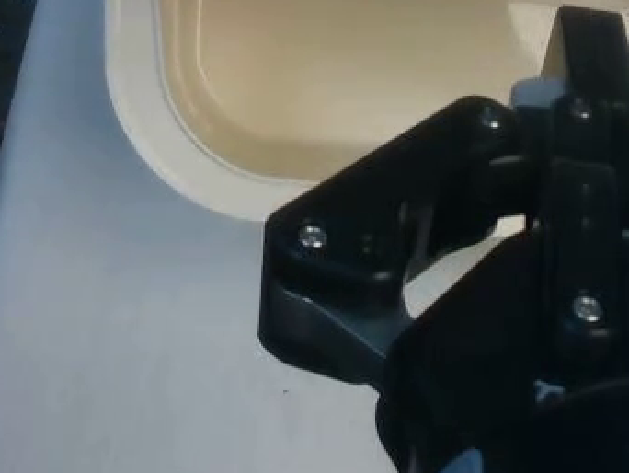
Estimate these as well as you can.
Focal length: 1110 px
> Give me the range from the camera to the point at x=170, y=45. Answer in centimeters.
I'd say 51.2 cm.
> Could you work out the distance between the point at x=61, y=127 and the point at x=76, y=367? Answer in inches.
About 5.4 in apart.
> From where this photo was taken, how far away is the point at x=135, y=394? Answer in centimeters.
I'd estimate 66.3 cm.
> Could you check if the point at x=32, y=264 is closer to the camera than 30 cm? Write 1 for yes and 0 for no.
0
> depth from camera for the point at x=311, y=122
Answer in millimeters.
I'd estimate 625 mm.
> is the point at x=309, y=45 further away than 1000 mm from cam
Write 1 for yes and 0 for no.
0
